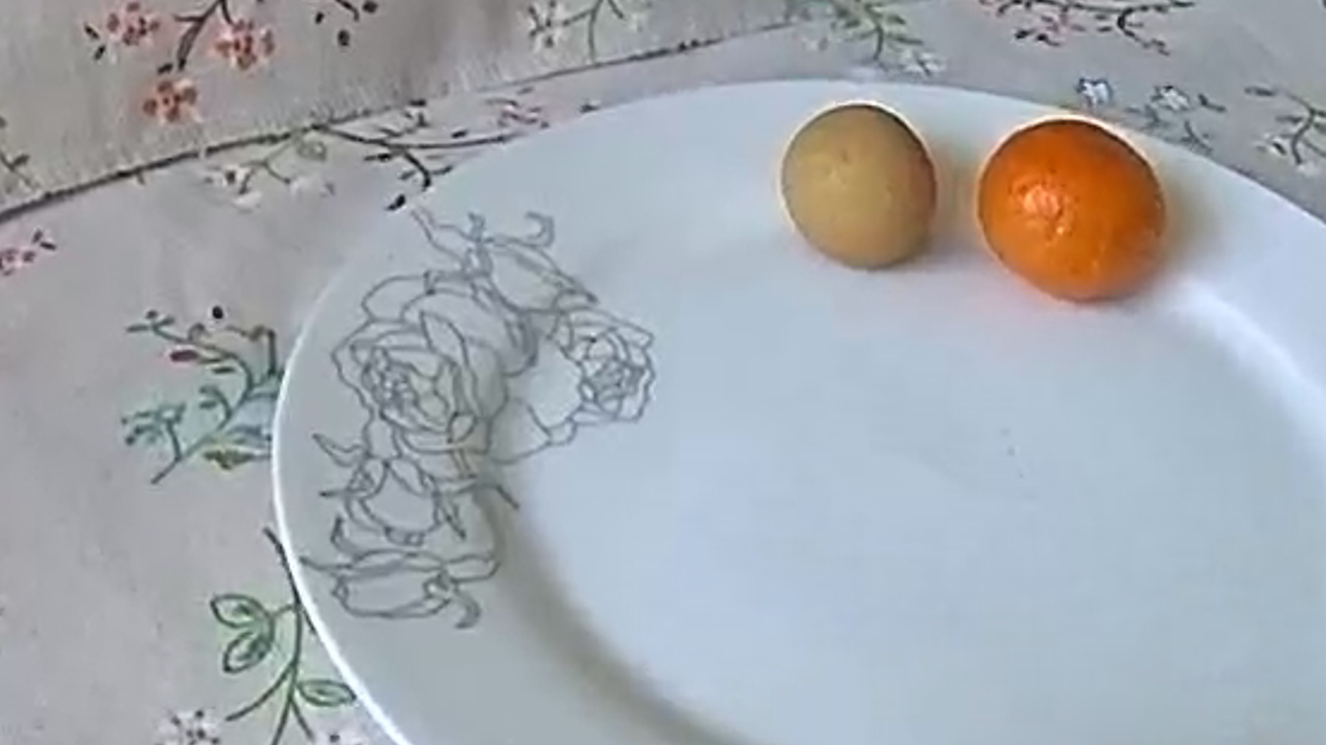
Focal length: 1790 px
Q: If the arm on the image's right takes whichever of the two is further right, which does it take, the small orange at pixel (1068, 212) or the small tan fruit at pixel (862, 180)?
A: the small orange
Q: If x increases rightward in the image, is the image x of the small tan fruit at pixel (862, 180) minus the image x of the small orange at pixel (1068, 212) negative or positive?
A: negative
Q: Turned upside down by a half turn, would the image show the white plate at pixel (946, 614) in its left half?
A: yes
